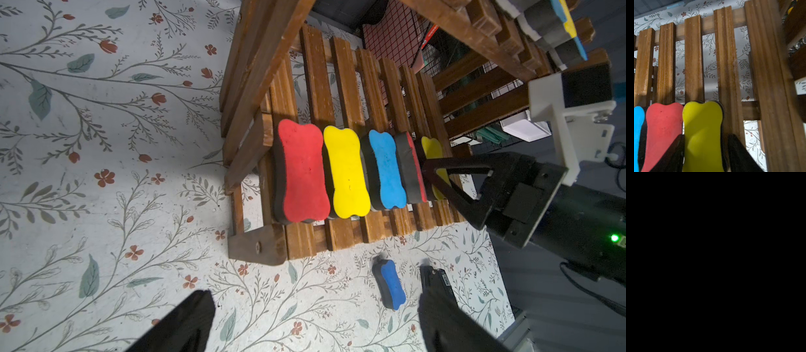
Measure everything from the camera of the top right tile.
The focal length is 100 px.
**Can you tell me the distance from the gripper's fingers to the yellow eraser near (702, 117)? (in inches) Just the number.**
0.9

